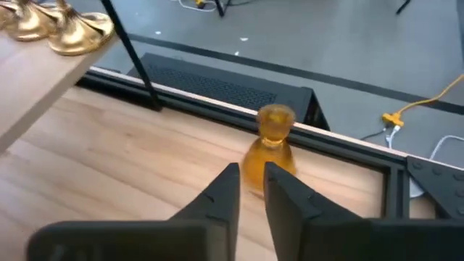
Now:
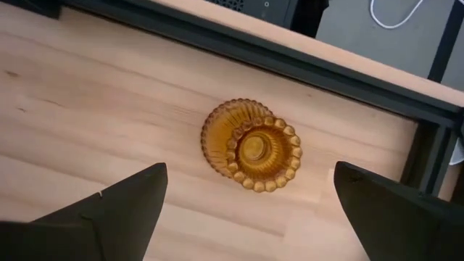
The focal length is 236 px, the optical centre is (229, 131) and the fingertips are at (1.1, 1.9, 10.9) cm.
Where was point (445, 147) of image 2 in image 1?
[402, 183]
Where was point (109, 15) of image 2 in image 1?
[193, 110]
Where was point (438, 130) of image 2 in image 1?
[392, 170]
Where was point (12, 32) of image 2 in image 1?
[136, 117]
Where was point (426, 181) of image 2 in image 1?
[394, 210]
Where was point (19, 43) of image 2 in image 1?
[138, 122]
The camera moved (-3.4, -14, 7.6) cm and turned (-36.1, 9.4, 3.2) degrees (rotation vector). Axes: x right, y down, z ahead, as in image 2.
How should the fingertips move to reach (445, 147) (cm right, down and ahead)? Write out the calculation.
Same point in image 1: (402, 183)
Lens distortion: small
Without the rotation = (402, 183) rotated by (36.1, -9.4, -3.2) degrees = (356, 21)
Shift in y = 21 - 147 = -126 px
Pixels from centre = 21 - 131 = -110 px
Depth = (focal length × move down - pixels from centre × move ahead) / shift = (236 × (-14) - (-110) × 7.6) / (-126) = (-3304 - (-836)) / (-126) = -2468 / (-126) = 19.6 cm
Right of the camera ≈ 18.2 cm
Down from the camera ≈ 1.3 cm
From the fingertips = (right, down, depth) - fingertips = (18.2, 1.3, 19.6) - (1.1, 1.9, 10.9) = (17.1, -0.6, 8.7) cm
Between the fingers? no
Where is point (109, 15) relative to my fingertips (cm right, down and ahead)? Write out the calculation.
Same point in image 1: (193, 110)
Lens distortion: small
Without the rotation = (193, 110) rotated by (36.1, -9.4, -3.2) degrees = (124, -77)
Shift in y = -77 - 15 = -92 px
Pixels from centre = -77 - 131 = -208 px
Depth = (focal length × move down - pixels from centre × move ahead) / shift = (236 × (-14) - (-208) × 7.6) / (-92) = (-3304 - (-1580.8)) / (-92) = -1723.2 / (-92) = 18.7 cm
Right of the camera ≈ -9.7 cm
Down from the camera ≈ -9.3 cm
From the fingertips = (right, down, depth) - fingertips = (-9.7, -9.3, 18.7) - (1.1, 1.9, 10.9) = (-10.8, -11.2, 7.8) cm
Between the fingers? no
